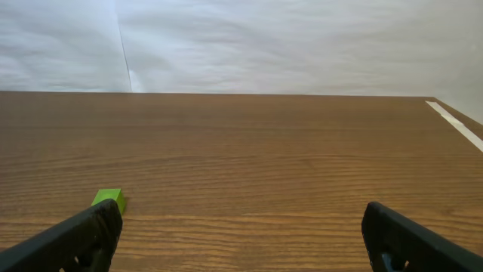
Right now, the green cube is 26.8 centimetres from the gripper tips.
